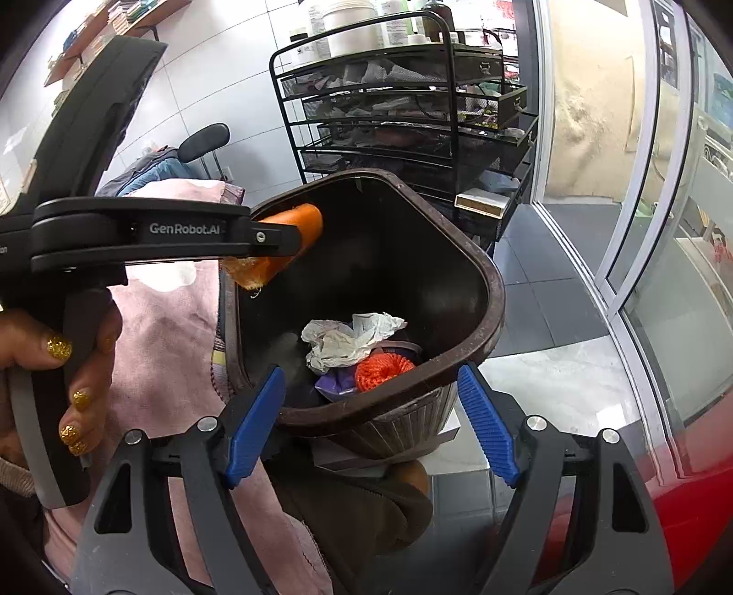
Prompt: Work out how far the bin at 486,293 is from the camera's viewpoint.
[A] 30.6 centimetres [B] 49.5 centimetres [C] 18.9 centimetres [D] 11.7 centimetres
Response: C

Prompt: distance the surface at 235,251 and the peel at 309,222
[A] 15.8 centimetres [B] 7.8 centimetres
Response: B

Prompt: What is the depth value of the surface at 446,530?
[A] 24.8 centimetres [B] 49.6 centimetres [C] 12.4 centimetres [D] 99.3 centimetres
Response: B

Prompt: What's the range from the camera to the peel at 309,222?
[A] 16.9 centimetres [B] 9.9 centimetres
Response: A

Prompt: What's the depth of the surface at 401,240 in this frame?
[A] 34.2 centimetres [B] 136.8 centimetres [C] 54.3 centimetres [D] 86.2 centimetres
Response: A

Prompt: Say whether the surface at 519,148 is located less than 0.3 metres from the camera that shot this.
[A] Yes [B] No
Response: B

